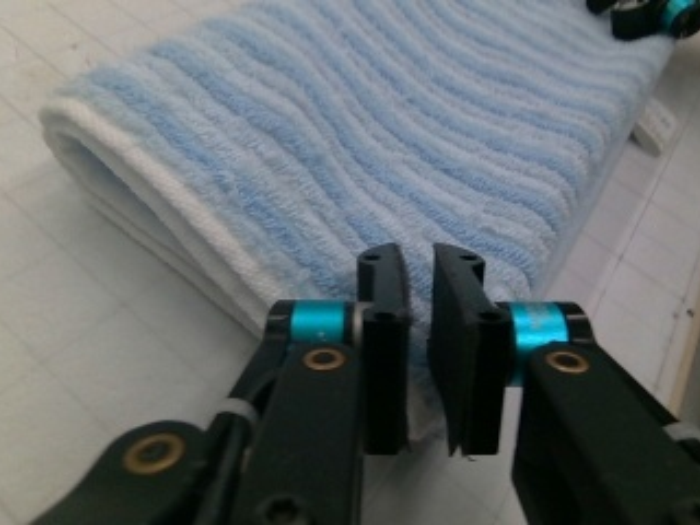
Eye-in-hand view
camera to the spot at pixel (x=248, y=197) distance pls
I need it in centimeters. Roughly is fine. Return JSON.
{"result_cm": 10}
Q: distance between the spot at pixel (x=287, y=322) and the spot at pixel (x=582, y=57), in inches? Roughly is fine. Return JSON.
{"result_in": 8}
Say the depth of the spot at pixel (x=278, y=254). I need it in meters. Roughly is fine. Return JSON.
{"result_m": 0.10}
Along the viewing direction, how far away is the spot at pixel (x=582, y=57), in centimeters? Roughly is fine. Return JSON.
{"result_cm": 20}
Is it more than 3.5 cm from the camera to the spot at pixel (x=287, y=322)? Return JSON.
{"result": true}
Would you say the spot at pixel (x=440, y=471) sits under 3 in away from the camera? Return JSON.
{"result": false}
